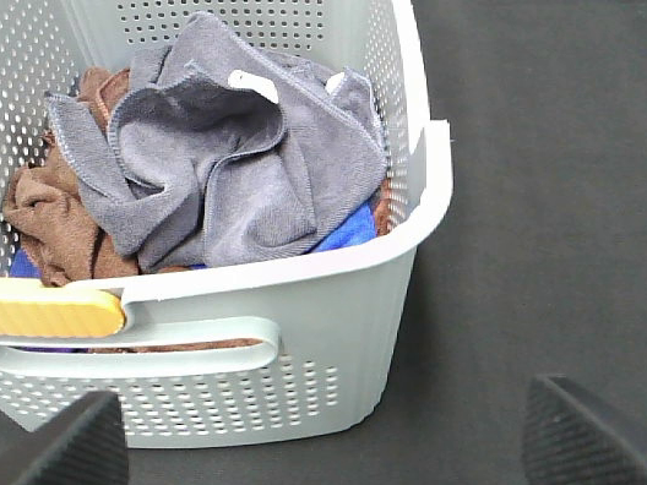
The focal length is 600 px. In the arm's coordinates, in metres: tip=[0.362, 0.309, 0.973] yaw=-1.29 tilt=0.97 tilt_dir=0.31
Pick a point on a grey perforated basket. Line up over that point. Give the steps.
Grey perforated basket: pixel (333, 317)
Spot straight below the gripper: below the image
Gap right in the image: about 0.005 m
Gap up in the image: about 0.078 m
Image right, in the arm's axes = (cos(yaw), sin(yaw)) = (cos(-1.29), sin(-1.29)) = (0.277, -0.961)
Image up, in the arm's axes = (-sin(yaw), cos(yaw)) = (0.961, 0.277)
Move = gap right * image right + gap up * image up = 0.005 * (0.277, -0.961) + 0.078 * (0.961, 0.277) = (0.076, 0.017) m
New position = tip + move = (0.362, 0.309) + (0.076, 0.017) = (0.438, 0.326) m
Length of the move = sqrt(0.076^2 + 0.017^2) = 0.078 m
Lined up to begin with (within 0.02 m)? 0.078 >= 0.02, so no
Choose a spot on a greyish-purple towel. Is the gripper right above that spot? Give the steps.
Greyish-purple towel: pixel (228, 154)
Spot straight below the gripper: below the image
Gap right in the image: about -0.066 m
Gap up in the image: about 0.263 m
Image right, in the arm's axes = (cos(yaw), sin(yaw)) = (cos(-1.29), sin(-1.29)) = (0.277, -0.961)
Image up, in the arm's axes = (-sin(yaw), cos(yaw)) = (0.961, 0.277)
Move = gap right * image right + gap up * image up = -0.066 * (0.277, -0.961) + 0.263 * (0.961, 0.277) = (0.234, 0.136) m
New position = tip + move = (0.362, 0.309) + (0.234, 0.136) = (0.596, 0.445) m
Length of the move = sqrt(0.234^2 + 0.136^2) = 0.271 m
Lined up (within 0.02 m)? 0.271 >= 0.02, so no
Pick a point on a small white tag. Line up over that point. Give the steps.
Small white tag: pixel (251, 85)
Spot straight below the gripper: below the image
Gap right in the image: about -0.044 m
Gap up in the image: about 0.260 m
Image right, in the arm's axes = (cos(yaw), sin(yaw)) = (cos(-1.29), sin(-1.29)) = (0.277, -0.961)
Image up, in the arm's axes = (-sin(yaw), cos(yaw)) = (0.961, 0.277)
Move = gap right * image right + gap up * image up = -0.044 * (0.277, -0.961) + 0.260 * (0.961, 0.277) = (0.238, 0.114) m
New position = tip + move = (0.362, 0.309) + (0.238, 0.114) = (0.600, 0.423) m
Length of the move = sqrt(0.238^2 + 0.114^2) = 0.264 m
Lined up to begin with (within 0.02 m)? 0.264 >= 0.02, so no
